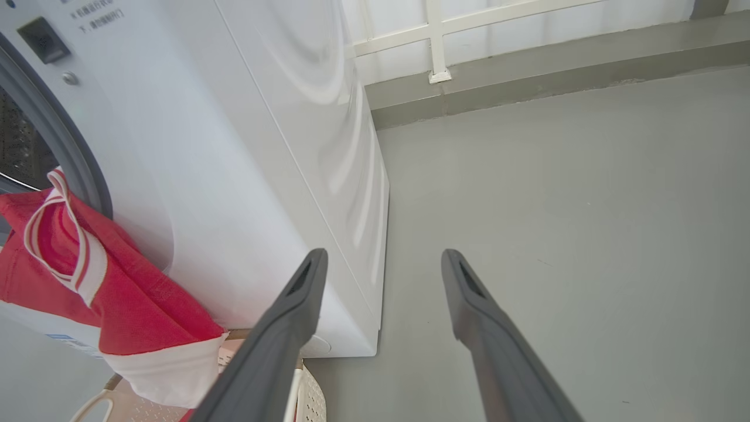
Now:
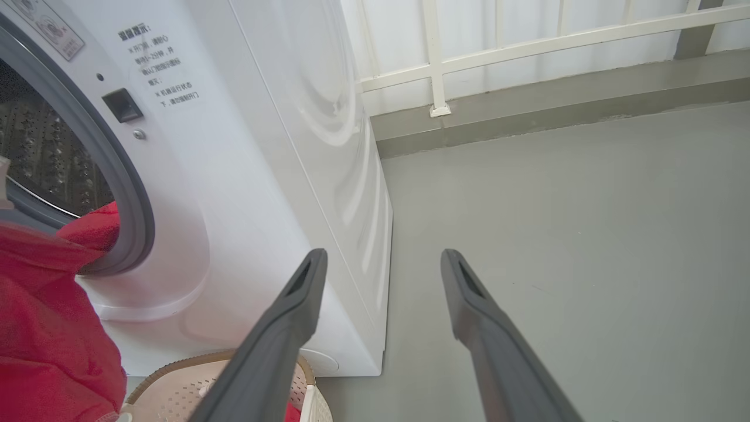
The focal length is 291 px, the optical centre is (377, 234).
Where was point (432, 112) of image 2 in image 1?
[432, 78]
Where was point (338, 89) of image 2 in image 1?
[323, 38]
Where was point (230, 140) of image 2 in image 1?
[171, 76]
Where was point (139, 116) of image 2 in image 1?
[66, 54]
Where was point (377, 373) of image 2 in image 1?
[372, 353]
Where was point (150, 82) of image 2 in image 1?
[63, 1]
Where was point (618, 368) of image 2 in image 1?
[630, 348]
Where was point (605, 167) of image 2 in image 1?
[616, 134]
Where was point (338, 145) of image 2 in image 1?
[324, 103]
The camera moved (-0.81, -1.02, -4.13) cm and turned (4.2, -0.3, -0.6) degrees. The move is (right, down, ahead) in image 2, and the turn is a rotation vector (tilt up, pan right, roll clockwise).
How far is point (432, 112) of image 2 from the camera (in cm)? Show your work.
In image 1: (432, 78)
Lens distortion: small
With the camera's turn undone = (432, 78) rotated by (-4.2, 0.3, 0.6) degrees = (433, 105)
Shift in y = 105 - 112 = -7 px, too small to triangulate
Estimated depth: about 110.6 cm
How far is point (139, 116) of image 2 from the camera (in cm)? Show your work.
In image 1: (66, 54)
Lens distortion: too large to triangulate
Estimated depth: about 21.6 cm
